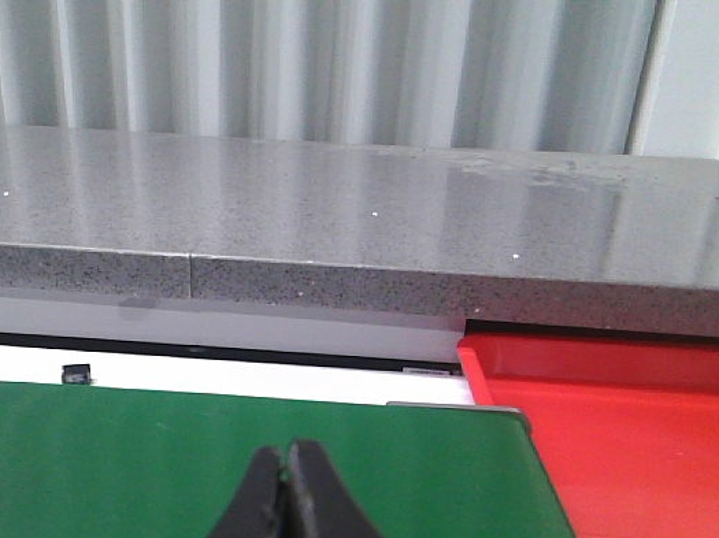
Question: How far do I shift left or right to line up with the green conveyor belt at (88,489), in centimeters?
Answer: left 9.3

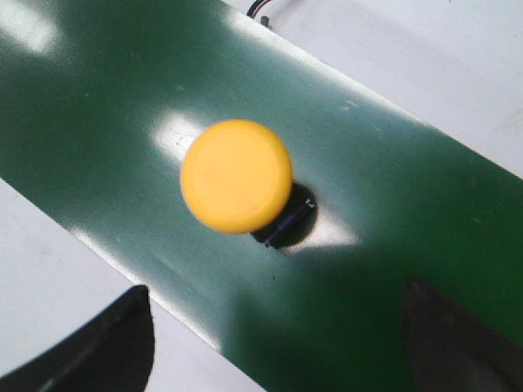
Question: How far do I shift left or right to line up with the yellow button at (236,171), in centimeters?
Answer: left 1.6

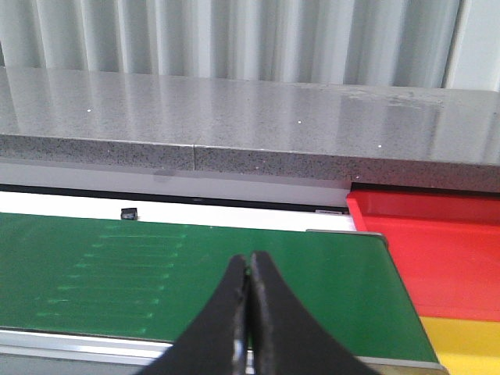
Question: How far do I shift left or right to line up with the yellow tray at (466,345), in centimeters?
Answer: right 18.4

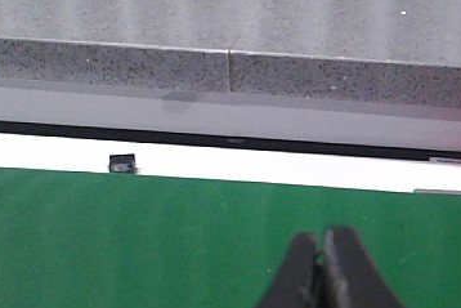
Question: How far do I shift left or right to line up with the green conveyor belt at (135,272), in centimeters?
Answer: left 9.3

